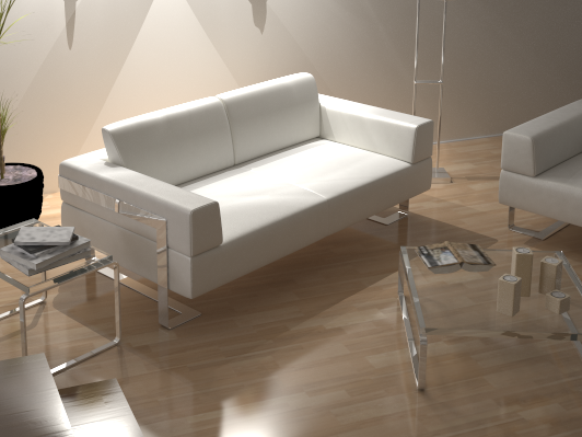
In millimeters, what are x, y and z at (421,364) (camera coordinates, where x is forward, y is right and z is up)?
(3742, 478, -528)

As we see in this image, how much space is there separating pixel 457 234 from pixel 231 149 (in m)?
1.28

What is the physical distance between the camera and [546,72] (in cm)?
675

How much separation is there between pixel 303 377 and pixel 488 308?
0.76m

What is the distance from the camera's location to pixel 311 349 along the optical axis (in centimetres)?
404

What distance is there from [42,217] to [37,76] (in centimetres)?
80

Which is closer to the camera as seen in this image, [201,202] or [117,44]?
[201,202]

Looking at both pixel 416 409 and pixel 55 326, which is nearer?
pixel 416 409

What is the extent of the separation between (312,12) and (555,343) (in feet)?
8.56

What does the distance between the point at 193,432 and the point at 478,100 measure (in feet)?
12.5

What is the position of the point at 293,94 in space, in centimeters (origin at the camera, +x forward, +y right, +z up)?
(518, 2, 67)

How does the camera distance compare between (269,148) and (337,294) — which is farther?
(269,148)

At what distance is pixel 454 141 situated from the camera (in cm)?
662

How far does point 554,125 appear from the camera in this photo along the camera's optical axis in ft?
16.5

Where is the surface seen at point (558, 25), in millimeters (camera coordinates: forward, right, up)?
(6651, 1838, 1326)

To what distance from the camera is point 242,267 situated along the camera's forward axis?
164 inches

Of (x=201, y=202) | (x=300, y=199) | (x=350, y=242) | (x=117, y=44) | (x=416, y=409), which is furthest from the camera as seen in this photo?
(x=117, y=44)

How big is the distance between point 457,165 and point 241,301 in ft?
7.50

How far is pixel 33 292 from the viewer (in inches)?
142

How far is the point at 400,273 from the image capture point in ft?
14.7

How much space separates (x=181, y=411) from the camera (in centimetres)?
361

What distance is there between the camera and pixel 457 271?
13.7 ft

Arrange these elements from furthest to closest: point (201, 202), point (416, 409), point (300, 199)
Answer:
point (300, 199) > point (201, 202) > point (416, 409)
